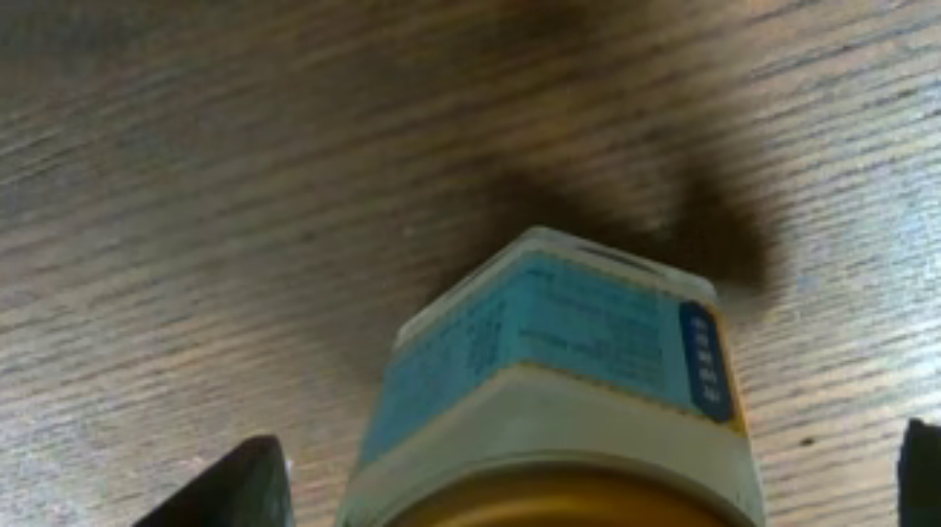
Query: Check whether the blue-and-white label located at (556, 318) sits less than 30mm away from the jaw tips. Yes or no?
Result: Yes.
